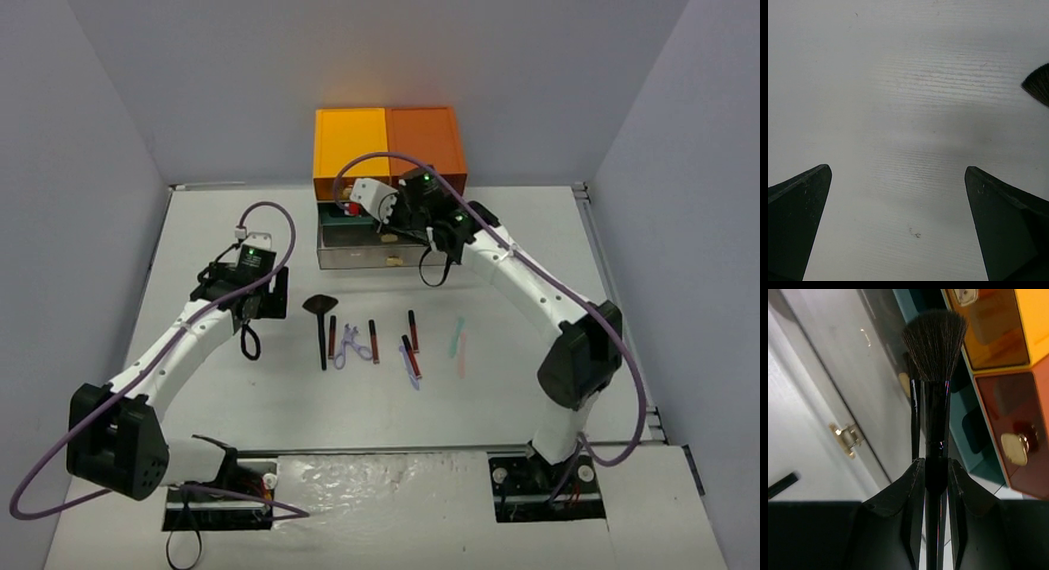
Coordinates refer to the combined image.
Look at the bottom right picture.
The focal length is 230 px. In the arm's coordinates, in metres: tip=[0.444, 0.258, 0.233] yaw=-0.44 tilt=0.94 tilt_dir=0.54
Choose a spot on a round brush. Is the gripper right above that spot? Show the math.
Round brush: at (935, 341)
Spot straight below the gripper: (842, 428)
Error right in the image ≈ -0.006 m (as if seen from straight overhead; perspective puts the point's pixel right of the landing spot)
Error up in the image ≈ 0.071 m
Image right, in the arm's axes = (cos(yaw), sin(yaw)) = (cos(-0.44), sin(-0.44)) = (0.905, -0.426)
Image up, in the arm's axes = (-sin(yaw), cos(yaw)) = (0.426, 0.905)
Move = error right × image right + error up × image up = -0.006 × (0.905, -0.426) + 0.071 × (0.426, 0.905) = (0.025, 0.067) m
Target = tip + move = (0.444, 0.258) + (0.025, 0.067) = (0.469, 0.325) m
Distance to move = √(0.025² + 0.067²) = 0.072 m
Lined up (within 0.02 m)? 0.072 ≥ 0.02, so no
